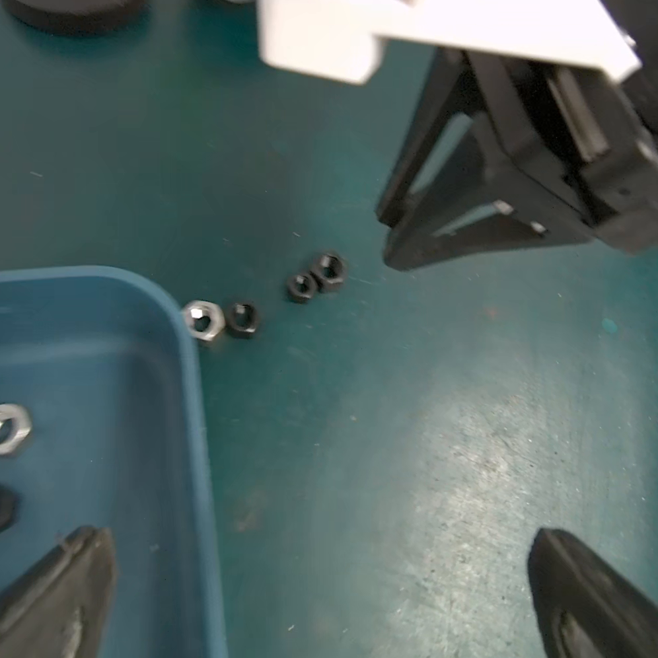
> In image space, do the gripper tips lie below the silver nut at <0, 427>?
Yes
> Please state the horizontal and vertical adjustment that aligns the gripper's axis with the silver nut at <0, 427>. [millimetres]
Left by 165 millimeters; down by 68 millimeters
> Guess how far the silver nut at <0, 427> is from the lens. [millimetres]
228 millimeters
